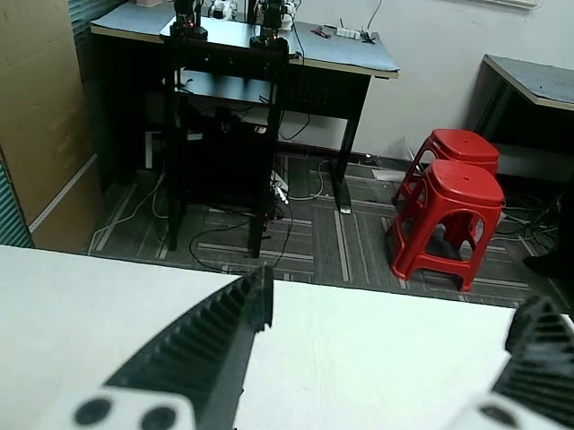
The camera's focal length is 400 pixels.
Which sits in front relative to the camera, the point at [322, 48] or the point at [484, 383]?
The point at [484, 383].
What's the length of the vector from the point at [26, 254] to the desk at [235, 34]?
About 955mm.
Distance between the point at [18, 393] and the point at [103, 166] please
About 1536mm.
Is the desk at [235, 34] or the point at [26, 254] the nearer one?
The point at [26, 254].
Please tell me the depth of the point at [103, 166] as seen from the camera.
About 1788mm.
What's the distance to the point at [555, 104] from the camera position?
About 1698mm.
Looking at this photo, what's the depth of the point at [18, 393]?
About 414mm.
